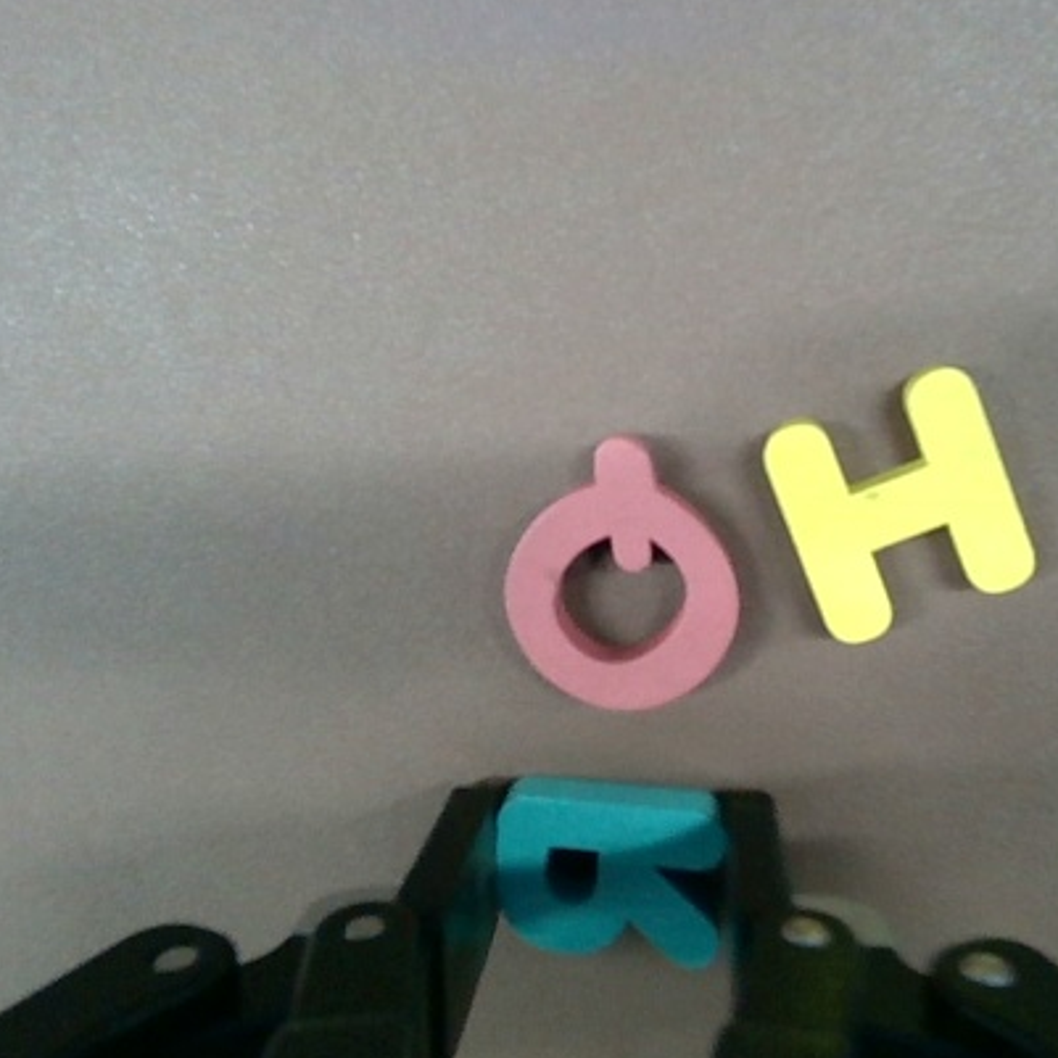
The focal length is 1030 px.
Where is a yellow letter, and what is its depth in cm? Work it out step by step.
Pixel: (956, 489)
Endpoints: (795, 543), (1003, 467)
Span in the image = sqrt((1003 - 795)^2 + (543 - 467)^2) = 221 px
Actual span ≈ 2.8 cm
Distance = focal length * actual span / span in the image = 1030 * 2.8 / 221 = 13.0 cm
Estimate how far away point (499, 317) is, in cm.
14.2
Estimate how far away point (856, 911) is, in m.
0.15
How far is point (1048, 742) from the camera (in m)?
0.15
